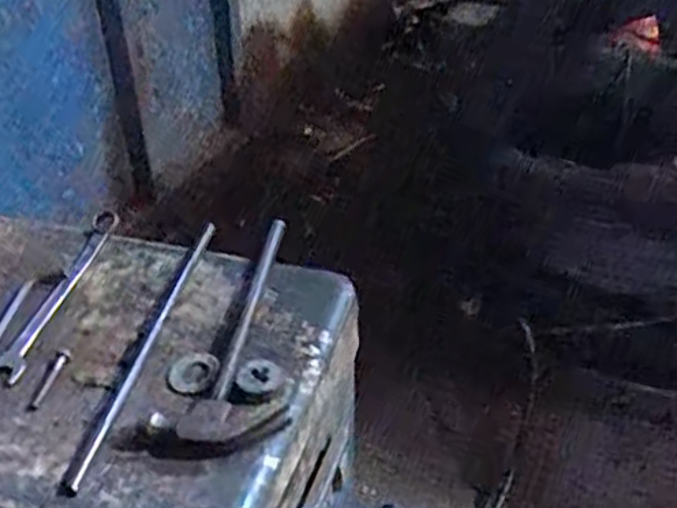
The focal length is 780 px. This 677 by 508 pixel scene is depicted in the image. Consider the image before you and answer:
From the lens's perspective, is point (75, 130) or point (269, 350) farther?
point (75, 130)

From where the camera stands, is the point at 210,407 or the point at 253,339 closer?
the point at 210,407

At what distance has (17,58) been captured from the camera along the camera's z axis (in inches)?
41.97

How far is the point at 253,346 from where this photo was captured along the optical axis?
66.3 centimetres

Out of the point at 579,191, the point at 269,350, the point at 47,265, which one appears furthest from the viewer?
the point at 579,191

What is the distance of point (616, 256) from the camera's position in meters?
1.096

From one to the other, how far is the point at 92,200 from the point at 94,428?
2.220ft

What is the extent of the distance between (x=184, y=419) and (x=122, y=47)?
0.829 metres

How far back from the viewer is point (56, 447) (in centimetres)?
59.1

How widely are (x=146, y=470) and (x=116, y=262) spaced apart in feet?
0.849

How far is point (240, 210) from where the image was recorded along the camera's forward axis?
156.2 cm

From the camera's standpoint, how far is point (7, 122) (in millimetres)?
1071

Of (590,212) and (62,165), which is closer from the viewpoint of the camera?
(590,212)

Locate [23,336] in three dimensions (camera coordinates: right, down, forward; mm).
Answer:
(-279, 73, 685)

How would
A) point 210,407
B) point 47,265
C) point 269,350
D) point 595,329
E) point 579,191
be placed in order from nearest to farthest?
1. point 210,407
2. point 269,350
3. point 47,265
4. point 579,191
5. point 595,329

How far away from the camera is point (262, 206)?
159.3 centimetres

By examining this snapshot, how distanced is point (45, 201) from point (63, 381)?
0.557 m

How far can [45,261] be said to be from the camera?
772mm

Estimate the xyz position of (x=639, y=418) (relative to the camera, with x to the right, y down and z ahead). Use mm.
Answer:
(414, 226, 1067)

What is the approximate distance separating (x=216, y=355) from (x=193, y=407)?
7.2 cm

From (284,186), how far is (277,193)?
0.024 meters

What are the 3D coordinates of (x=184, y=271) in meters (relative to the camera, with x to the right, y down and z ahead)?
(-0.147, 0.016, 0.742)

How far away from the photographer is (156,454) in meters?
0.579
